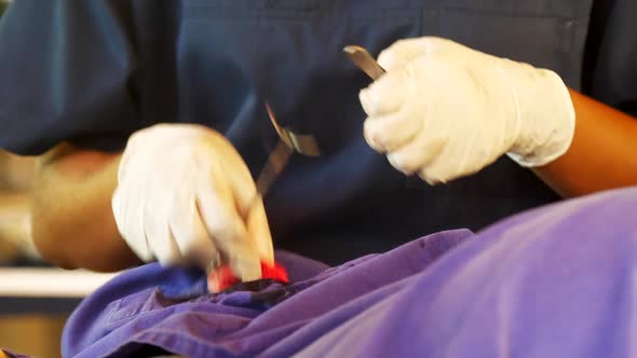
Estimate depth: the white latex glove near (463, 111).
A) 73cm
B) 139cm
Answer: A
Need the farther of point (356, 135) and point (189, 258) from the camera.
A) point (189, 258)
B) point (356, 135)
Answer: B
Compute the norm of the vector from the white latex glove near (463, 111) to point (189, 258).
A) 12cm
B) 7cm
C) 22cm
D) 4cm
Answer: C
